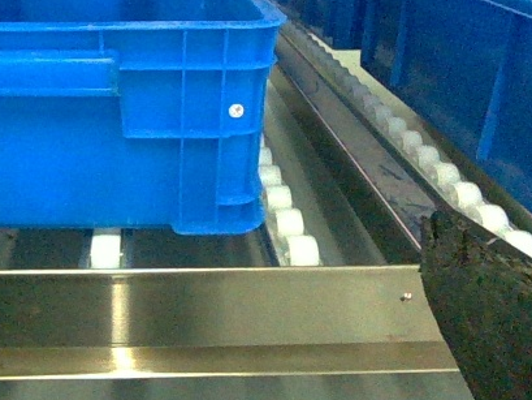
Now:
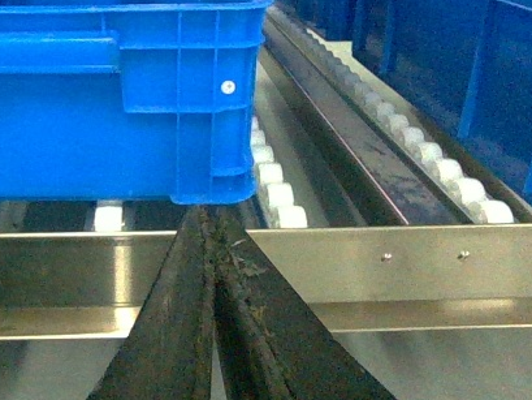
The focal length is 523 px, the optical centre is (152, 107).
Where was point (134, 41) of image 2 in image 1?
[135, 61]
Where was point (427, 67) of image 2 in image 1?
[442, 81]
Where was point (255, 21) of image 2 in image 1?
[267, 41]
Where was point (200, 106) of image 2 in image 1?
[206, 131]
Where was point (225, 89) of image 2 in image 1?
[233, 112]
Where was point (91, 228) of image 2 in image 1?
[87, 262]
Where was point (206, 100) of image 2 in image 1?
[212, 125]
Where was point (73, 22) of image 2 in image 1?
[68, 41]
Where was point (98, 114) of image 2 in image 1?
[95, 138]
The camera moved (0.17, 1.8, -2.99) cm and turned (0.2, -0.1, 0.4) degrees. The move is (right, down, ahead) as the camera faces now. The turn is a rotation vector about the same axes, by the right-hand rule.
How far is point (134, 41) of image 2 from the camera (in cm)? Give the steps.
Same point in image 1: (135, 61)
Lens distortion: small
Corrected for the turn = (135, 61) rotated by (-0.2, 0.1, -0.4) degrees = (136, 63)
Shift in y = 63 − 41 = 22 px
Pixels from centre = 63 − 107 = -44 px
Depth = (focal length × move down − pixels from centre × move ahead) ÷ shift = (523 × 1.8 − (-44) × (-2.99)) ÷ 22 = (941.4 − 131.56) ÷ 22 = 809.84 ÷ 22 = 36.8 cm
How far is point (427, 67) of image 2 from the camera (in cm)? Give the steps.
Same point in image 1: (442, 81)
Lens distortion: small
Corrected for the turn = (442, 81) rotated by (-0.2, 0.1, -0.4) degrees = (443, 81)
Shift in x = 443 − 427 = 16 px
Pixels from centre = 443 − 152 = 291 px
Depth = (focal length × move right − pixels from centre × move ahead) ÷ shift = (523 × 0.17 − 291 × (-2.99)) ÷ 16 = (88.91 − (-870.09)) ÷ 16 = 959 ÷ 16 = 59.9 cm
